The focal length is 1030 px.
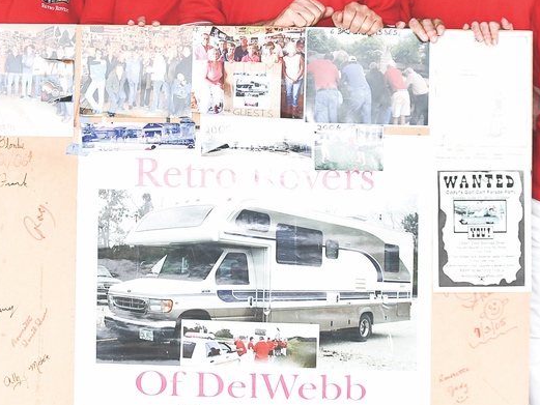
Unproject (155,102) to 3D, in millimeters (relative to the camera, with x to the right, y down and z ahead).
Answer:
(-249, -220, 2231)

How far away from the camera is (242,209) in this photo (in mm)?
2273

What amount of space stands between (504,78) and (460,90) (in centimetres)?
10

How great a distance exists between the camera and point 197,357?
227 cm

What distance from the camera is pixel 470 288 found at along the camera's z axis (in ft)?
7.62

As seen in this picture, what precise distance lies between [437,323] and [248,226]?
463mm

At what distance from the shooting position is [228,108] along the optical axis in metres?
2.24

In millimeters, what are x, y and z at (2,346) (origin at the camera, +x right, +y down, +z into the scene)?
(-596, 323, 2256)

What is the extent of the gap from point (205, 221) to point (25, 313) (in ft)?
1.49

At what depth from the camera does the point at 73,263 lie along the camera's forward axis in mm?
2251

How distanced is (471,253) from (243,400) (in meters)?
0.60

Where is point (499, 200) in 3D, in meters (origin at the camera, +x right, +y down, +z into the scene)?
(0.50, -0.01, 2.33)

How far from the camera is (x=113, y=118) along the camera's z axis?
2.23m

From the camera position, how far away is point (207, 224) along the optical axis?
2261 millimetres

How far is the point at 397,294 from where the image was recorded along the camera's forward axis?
2.29 metres

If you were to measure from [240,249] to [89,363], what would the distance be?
42 cm

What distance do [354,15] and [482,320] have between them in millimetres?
725

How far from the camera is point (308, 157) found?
2.26m
